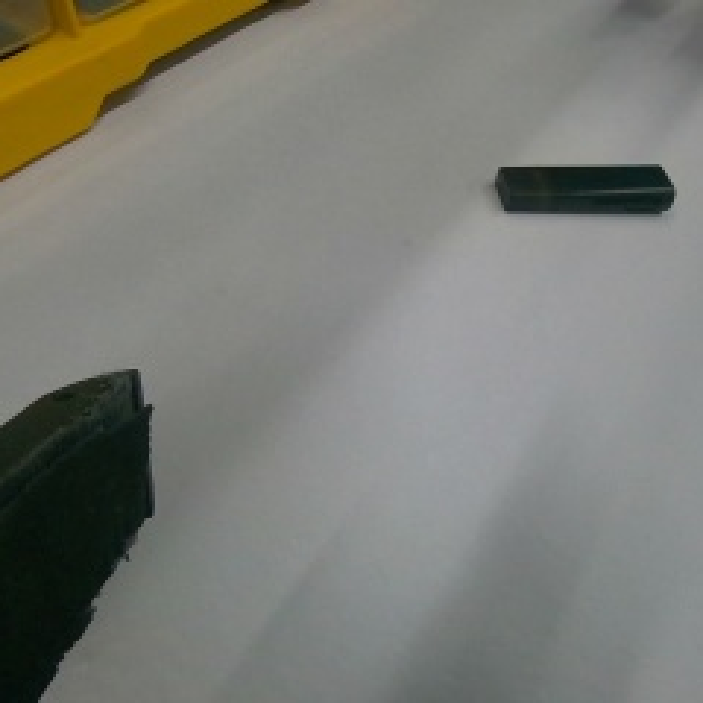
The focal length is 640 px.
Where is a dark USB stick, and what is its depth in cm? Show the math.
Position in the image: (540, 188)
Edge pixels: (496, 188), (672, 188)
Size in the image = 672 - 496 = 176 px
Physical size ≈ 6.2 cm
Depth = focal length × physical size / size in the image = 640 × 6.2 / 176 = 22.5 cm
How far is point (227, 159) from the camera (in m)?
0.217
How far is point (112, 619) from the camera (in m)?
0.129
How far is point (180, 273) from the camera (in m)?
0.185
